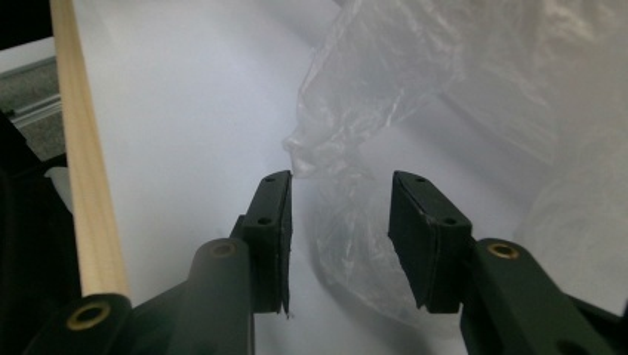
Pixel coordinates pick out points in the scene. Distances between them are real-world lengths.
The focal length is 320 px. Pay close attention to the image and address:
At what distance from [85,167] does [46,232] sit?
0.124 m

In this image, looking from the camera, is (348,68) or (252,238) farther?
(348,68)

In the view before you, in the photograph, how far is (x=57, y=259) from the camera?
0.226m

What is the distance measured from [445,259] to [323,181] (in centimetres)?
6.6

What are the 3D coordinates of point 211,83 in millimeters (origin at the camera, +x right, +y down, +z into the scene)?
(-56, -51, 175)

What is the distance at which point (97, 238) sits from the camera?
140 millimetres

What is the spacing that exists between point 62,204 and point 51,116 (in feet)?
3.931

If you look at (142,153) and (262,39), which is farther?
(262,39)

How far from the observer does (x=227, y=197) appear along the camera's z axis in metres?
0.137

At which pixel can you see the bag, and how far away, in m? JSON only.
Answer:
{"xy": [348, 148], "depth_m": 0.144}

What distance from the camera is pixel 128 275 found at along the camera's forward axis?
0.123 m

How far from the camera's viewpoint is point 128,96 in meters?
0.175

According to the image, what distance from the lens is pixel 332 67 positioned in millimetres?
170

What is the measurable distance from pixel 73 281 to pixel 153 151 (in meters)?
0.139

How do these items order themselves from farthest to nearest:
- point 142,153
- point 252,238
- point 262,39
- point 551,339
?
1. point 262,39
2. point 142,153
3. point 252,238
4. point 551,339

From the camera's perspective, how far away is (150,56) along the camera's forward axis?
0.628ft

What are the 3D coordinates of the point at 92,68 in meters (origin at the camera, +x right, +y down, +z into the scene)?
(-0.132, -0.065, 0.191)

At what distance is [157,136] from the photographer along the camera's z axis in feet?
0.519
